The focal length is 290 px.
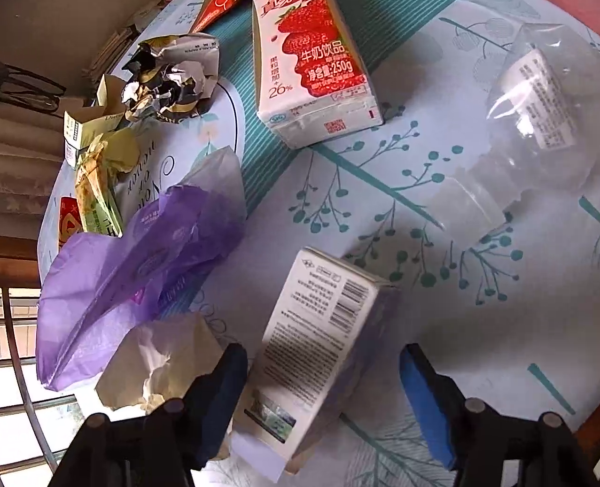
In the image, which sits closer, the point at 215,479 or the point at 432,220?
the point at 432,220

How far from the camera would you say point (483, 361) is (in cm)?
10.2

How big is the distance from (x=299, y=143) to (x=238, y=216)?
0.050 meters

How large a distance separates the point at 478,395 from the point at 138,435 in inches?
5.43

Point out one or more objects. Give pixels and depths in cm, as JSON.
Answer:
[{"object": "white box", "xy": [317, 353], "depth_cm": 10.0}, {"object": "counter", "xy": [557, 278], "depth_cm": 9.1}]

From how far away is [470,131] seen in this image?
0.117m

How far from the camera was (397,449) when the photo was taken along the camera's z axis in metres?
0.111

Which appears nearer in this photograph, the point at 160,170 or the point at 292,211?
the point at 292,211

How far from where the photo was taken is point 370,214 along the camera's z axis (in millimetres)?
134

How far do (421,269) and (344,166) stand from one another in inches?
2.53

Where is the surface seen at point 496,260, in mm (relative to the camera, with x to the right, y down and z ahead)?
(87, 6, 106)

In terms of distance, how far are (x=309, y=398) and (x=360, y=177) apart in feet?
0.342

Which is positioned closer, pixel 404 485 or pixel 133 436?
pixel 133 436

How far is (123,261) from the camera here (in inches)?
3.83

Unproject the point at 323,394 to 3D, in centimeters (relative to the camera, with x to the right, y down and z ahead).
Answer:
(0.8, 5.6, 9.7)

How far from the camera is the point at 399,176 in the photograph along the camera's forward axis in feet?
0.428

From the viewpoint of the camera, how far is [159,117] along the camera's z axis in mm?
188

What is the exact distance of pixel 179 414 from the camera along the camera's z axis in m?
0.068
